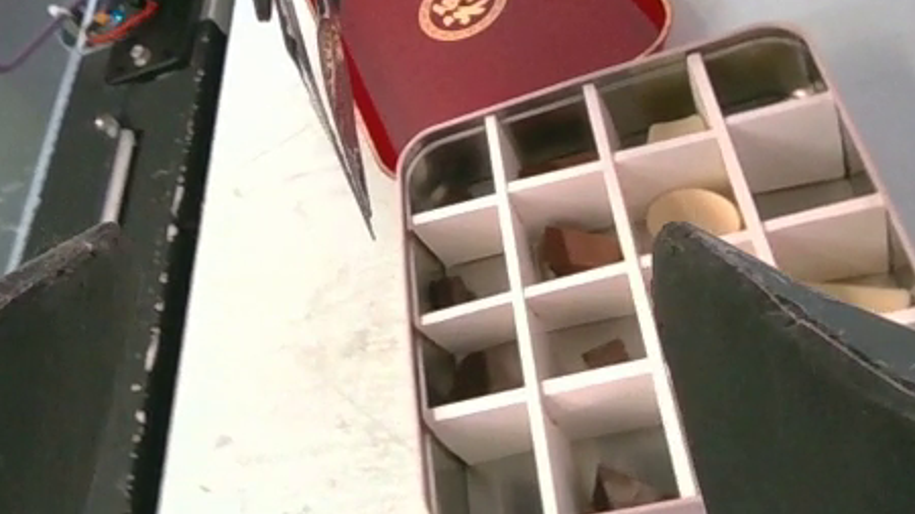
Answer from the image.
Does the gripper move away from the red tray near (503, 3) when it travels right? (Y/N)
Answer: N
For lining up with the white divided box near (545, 393), which lateral direction is correct for the gripper?
Answer: right
The red tray near (503, 3) stays put while the white divided box near (545, 393) is moved to it. Is that move closer to the camera or farther from the camera?
Answer: farther
Does the white divided box near (545, 393) need to move down or up in the image so that it reaches the red tray near (503, 3)?
Answer: up
